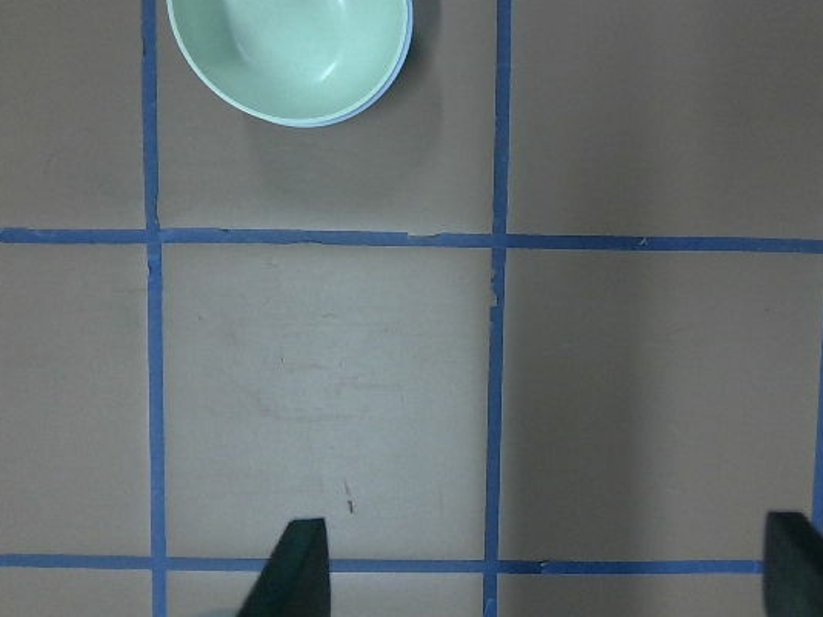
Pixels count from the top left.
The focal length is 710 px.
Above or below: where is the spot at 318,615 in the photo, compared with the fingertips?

In the photo, the spot at 318,615 is below the fingertips.

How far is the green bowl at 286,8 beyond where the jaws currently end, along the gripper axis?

The green bowl at 286,8: 13 inches.

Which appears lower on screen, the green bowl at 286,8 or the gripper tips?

The gripper tips are lower in the photo.

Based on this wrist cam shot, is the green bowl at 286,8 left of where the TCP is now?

yes

